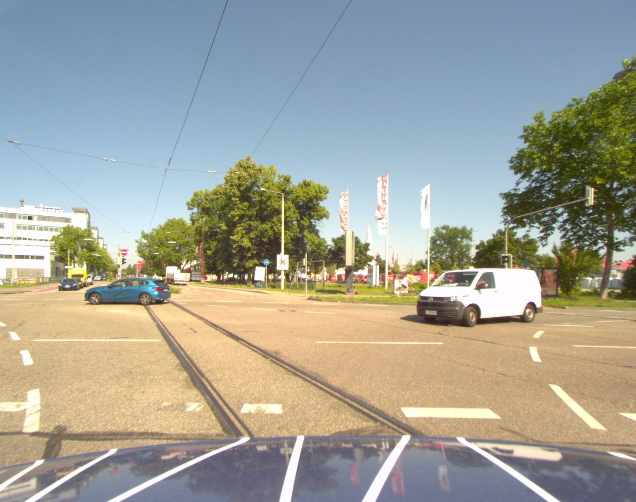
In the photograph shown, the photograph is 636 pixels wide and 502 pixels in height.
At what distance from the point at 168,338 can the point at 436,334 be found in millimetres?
7974

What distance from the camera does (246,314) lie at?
44.0ft

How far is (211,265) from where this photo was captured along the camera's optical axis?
239 feet

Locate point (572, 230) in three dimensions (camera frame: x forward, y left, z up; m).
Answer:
(23.84, -18.19, 1.34)

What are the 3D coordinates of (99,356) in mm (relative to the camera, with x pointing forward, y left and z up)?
(6044, 4543, -2192)

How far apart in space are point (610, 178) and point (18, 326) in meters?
27.0

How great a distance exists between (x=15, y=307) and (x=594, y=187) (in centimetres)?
3266

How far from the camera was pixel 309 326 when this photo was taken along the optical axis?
10.3 meters

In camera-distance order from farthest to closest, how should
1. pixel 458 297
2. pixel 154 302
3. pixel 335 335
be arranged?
pixel 154 302 > pixel 458 297 > pixel 335 335

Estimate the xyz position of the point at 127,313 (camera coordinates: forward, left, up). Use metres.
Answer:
(13.17, 8.50, -2.75)

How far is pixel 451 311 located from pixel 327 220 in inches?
1713

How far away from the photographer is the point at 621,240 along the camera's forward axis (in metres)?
19.4

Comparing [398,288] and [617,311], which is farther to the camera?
[398,288]

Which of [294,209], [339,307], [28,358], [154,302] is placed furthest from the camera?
[294,209]

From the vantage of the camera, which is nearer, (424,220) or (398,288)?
(398,288)

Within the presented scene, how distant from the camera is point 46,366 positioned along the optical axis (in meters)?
5.34

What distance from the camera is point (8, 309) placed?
45.4 feet

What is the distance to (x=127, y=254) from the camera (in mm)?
25868

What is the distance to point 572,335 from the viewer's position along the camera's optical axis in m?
10.2

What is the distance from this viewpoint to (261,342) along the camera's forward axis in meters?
7.60

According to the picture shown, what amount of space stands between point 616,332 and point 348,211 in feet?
94.0

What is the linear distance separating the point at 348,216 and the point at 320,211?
47.1 feet

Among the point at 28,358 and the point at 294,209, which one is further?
the point at 294,209
